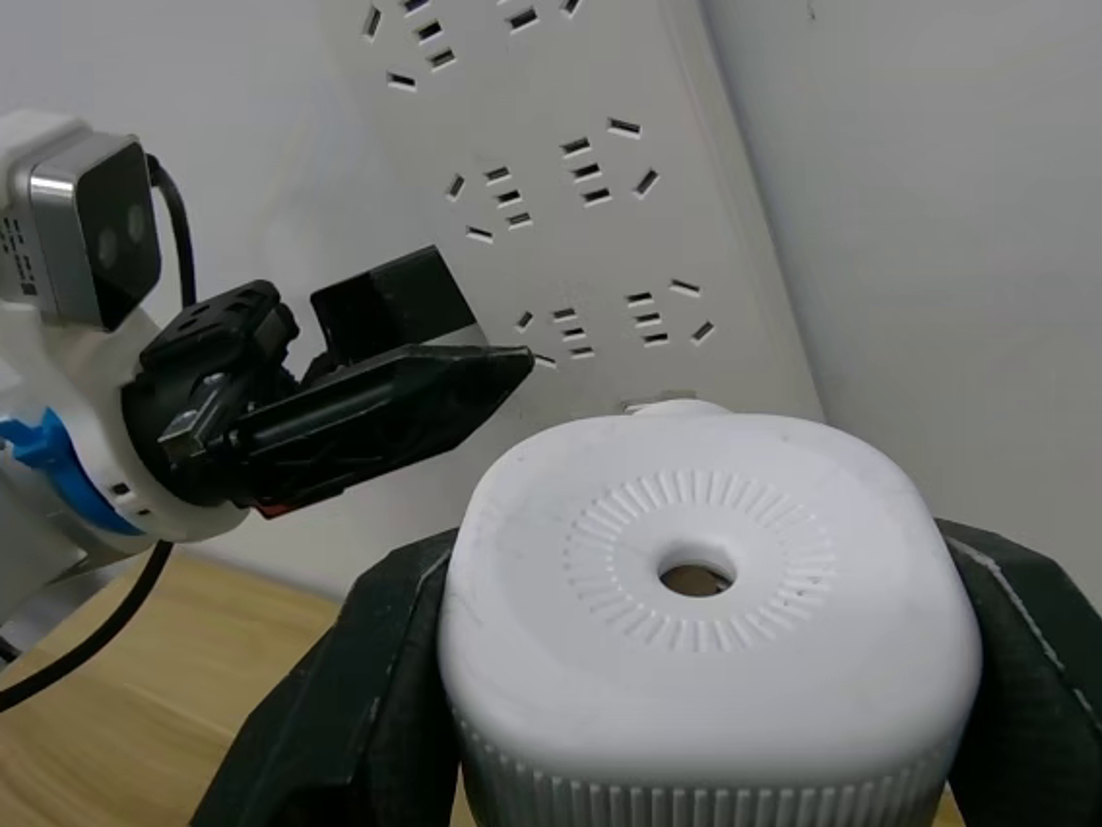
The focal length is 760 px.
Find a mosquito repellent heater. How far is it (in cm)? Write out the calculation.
Location: (709, 635)
Opposite edges: (443, 666), (978, 666)
Size in pixels = 978 - 443 = 535 px
Physical size ~ 5.0 cm
Distance = focal length * physical size / size in pixels = 760 * 5.0 / 535 = 7.1 cm
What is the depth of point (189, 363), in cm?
20.4
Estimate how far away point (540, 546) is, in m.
0.082
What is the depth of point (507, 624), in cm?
7.2
